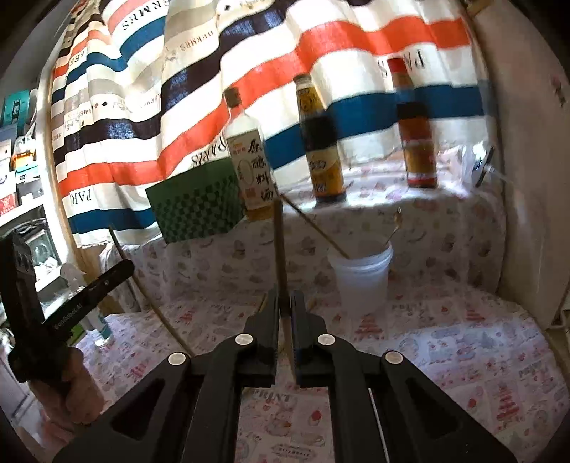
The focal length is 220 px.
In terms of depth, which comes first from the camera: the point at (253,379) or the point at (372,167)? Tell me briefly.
The point at (253,379) is nearer.
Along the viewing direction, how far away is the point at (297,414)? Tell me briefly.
Around 18.3 centimetres.
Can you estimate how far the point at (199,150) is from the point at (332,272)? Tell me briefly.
About 40.3 centimetres apart.
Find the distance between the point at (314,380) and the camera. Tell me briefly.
Maybe 6.7 centimetres.
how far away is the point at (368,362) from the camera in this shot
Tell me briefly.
It's 6.8 centimetres away.
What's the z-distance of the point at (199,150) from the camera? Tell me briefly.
Somewhere near 45.8 centimetres.
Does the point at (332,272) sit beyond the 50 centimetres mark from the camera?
no
